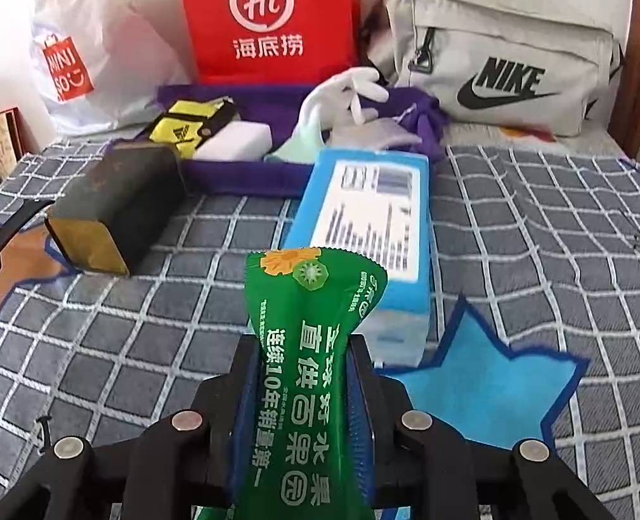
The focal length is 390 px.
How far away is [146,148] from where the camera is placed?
33.0 centimetres

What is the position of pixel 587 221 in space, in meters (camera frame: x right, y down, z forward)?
(0.267, -0.036, 0.323)

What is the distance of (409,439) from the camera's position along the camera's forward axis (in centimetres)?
7.5

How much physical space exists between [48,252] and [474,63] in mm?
528

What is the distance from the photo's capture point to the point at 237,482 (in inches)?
2.76

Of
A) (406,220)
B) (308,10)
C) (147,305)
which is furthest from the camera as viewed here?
(308,10)

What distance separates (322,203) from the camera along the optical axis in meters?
0.26

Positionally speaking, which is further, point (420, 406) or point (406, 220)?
point (406, 220)

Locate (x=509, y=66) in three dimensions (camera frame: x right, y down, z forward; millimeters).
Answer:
(239, -238, 404)

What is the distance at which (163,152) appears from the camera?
1.069ft

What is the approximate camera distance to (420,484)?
0.07 meters

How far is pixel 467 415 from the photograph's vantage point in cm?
20.0

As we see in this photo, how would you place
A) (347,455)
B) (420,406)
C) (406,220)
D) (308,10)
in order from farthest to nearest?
(308,10), (406,220), (420,406), (347,455)

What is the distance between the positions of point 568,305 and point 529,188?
168 mm

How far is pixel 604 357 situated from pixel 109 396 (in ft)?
1.11

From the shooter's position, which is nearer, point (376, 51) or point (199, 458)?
point (199, 458)

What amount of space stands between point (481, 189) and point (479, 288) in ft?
0.42

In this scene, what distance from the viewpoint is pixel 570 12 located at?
1.442 ft

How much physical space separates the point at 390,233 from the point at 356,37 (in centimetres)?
35.4

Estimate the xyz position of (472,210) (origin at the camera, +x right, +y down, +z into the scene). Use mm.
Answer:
(140, -44, 338)

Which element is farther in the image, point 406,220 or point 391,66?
point 391,66

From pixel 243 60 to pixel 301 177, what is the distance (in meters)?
0.26

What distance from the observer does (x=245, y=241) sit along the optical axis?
0.32 meters
